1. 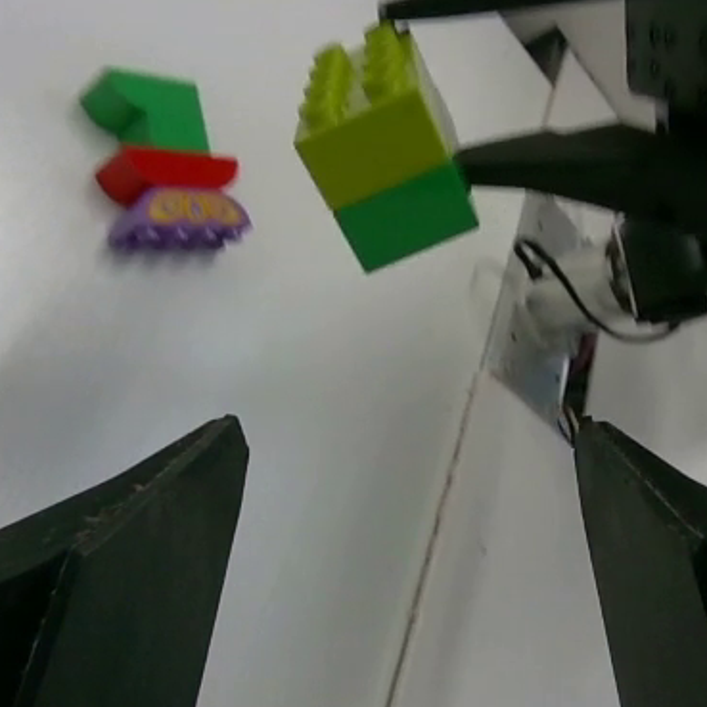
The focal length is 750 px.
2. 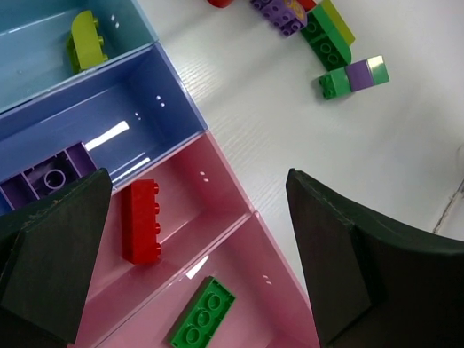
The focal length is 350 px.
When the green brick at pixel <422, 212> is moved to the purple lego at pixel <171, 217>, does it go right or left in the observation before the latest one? left
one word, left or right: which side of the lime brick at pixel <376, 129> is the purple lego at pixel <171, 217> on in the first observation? left
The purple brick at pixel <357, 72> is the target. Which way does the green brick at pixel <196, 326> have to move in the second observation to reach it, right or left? right
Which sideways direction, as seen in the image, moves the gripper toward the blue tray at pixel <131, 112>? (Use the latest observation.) left
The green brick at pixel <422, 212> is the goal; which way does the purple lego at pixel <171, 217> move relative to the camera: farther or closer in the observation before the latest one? closer
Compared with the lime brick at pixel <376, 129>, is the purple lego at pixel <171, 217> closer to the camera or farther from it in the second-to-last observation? farther
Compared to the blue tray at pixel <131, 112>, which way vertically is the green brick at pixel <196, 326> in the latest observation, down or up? down
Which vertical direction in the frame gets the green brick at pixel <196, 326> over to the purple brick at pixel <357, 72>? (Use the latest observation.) up
